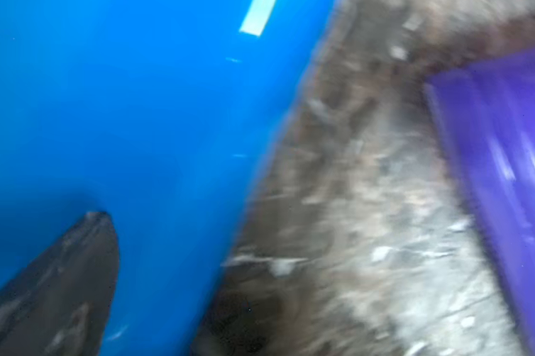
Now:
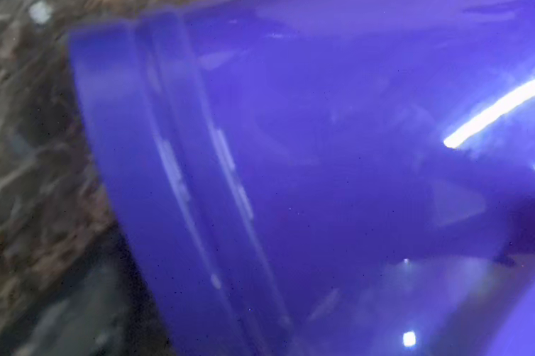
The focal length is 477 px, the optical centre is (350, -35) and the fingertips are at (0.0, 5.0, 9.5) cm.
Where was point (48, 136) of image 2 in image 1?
[408, 127]
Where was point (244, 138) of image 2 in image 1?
out of view
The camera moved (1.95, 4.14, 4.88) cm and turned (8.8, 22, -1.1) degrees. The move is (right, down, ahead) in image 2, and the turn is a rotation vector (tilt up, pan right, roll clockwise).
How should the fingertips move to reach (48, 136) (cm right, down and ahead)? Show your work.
Same point in image 1: (408, 127)
Lens distortion: small
With the camera's turn undone = (408, 127) rotated by (-8.8, -22, 1.1) degrees = (214, 221)
Shift in x = 214 − 48 = 166 px
Pixels from centre = 214 − 350 = -136 px
Depth = (focal length × move right − pixels from centre × move ahead) ÷ shift = (477 × 1.95 − (-136) × 4.88) ÷ 166 = (930.15 − (-663.68)) ÷ 166 = 1593.83 ÷ 166 = 9.6 cm
Right of the camera ≈ -6.1 cm
Down from the camera ≈ 3.2 cm
From the fingertips = (right, down, depth) − fingertips = (-6.1, 3.2, 9.6) − (0.0, 5.0, 9.5) = (-6.1, -1.8, 0.1) cm
Between the fingers? no
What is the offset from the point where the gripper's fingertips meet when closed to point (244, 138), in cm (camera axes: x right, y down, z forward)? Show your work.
Same point in image 1: out of view, so can't triangulate
Depth ≈ 7.8 cm
Right of the camera = (x − centre x) × depth ÷ focal length = (244 − 350) × 7.8 ÷ 477 = -1.7 cm
Down from the camera = (y − centre y) × depth ÷ focal length = (138 − (-35)) × 7.8 ÷ 477 = 2.8 cm
From the fingertips = (right, down, depth) − fingertips = (-1.7, 2.8, 7.8) − (0.0, 5.0, 9.5) = (-1.7, -2.2, -1.7) cm
Between the fingers? no
